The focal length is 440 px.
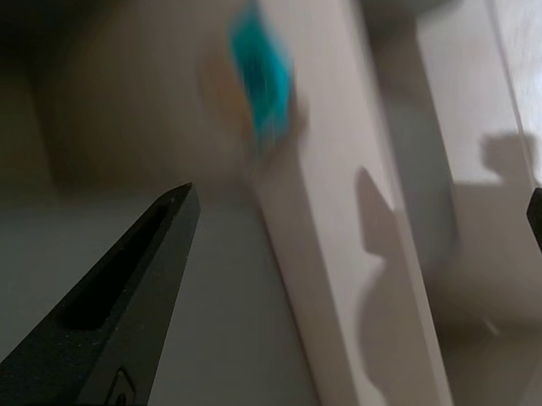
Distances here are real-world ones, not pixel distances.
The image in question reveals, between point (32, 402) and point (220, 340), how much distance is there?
224mm

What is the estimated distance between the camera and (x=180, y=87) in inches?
15.85

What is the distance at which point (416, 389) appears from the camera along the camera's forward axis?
29.2 centimetres

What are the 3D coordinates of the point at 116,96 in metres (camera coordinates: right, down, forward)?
(-0.151, -0.105, 0.464)

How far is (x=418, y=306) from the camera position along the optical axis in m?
0.29

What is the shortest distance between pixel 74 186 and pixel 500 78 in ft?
1.86

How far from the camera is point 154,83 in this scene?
0.42 meters

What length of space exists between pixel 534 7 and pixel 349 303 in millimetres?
532

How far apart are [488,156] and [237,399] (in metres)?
0.51

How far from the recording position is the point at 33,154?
0.57 meters

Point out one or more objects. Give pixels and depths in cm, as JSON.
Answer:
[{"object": "teal paper scrap", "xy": [262, 84], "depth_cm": 34.2}, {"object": "shelf", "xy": [327, 240], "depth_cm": 32.3}]

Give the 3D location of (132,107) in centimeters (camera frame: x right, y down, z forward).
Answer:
(-13.1, -9.2, 44.9)

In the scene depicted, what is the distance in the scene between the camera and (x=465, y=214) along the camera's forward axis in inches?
24.95

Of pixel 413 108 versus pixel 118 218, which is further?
pixel 413 108

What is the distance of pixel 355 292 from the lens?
0.31 metres

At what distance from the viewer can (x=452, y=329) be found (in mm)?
657

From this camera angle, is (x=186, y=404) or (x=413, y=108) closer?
(x=186, y=404)

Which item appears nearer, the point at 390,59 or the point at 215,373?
the point at 215,373
